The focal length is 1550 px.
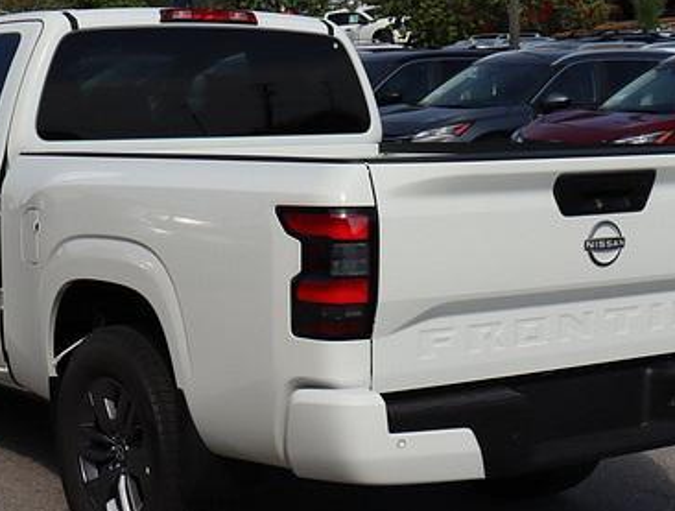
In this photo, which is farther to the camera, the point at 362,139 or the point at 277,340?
the point at 362,139

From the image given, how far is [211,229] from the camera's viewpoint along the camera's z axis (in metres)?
4.48

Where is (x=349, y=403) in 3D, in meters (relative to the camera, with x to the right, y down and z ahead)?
(0.03, 0.40, 4.18)

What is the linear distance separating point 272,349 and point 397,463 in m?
0.47

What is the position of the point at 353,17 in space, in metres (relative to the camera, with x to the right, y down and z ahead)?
(0.43, -6.57, 43.01)

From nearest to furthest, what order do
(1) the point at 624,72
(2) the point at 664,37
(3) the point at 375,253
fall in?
(3) the point at 375,253, (1) the point at 624,72, (2) the point at 664,37

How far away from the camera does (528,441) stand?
14.7 ft

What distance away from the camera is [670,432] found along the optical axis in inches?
191

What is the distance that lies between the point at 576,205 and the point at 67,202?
1.69 metres

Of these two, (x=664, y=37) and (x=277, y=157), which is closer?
(x=277, y=157)

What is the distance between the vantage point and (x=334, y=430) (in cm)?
419

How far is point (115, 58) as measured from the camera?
5.98 metres

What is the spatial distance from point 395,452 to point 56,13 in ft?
8.57

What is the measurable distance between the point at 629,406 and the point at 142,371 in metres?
1.50

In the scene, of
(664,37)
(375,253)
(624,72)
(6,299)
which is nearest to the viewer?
(375,253)

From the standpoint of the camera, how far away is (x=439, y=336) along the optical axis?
4.36m

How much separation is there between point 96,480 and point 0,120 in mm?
1510

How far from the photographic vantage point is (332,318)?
4200mm

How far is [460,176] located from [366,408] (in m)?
0.70

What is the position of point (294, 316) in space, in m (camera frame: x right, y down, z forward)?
(-0.12, 0.17, 4.24)

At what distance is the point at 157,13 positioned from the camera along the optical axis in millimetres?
6171

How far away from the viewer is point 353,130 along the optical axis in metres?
6.55

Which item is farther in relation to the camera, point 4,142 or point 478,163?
point 4,142
